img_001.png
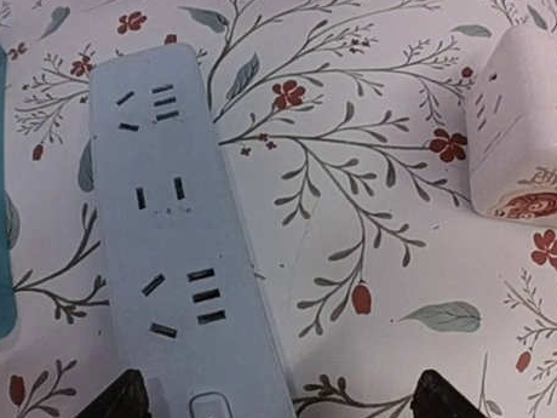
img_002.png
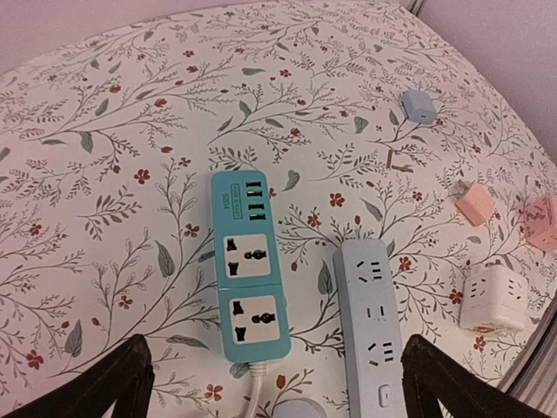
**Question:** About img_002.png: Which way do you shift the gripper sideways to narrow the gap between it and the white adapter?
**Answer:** Right

